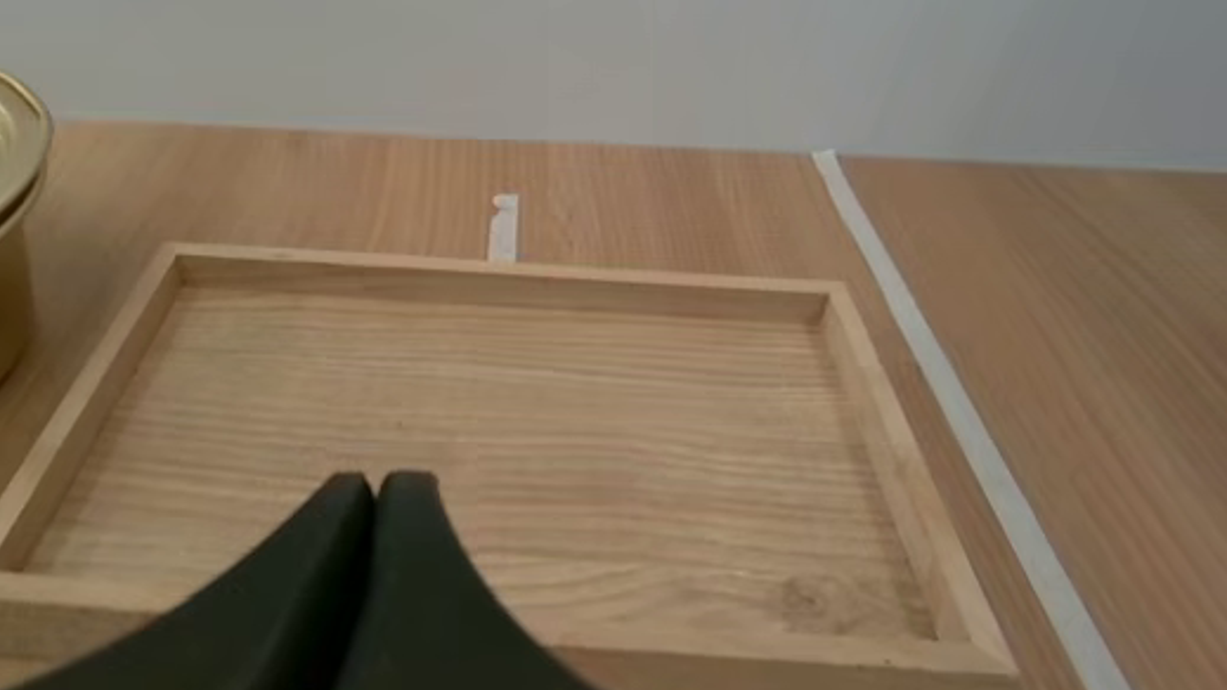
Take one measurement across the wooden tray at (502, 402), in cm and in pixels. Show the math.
Real span: about 25.9 cm
Edge pixels: (36, 443), (943, 511)
Span in pixels = sqrt((943 - 36)^2 + (511 - 443)^2) = 910 px
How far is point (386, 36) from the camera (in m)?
0.46
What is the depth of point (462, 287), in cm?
34.6
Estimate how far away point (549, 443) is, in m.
0.29
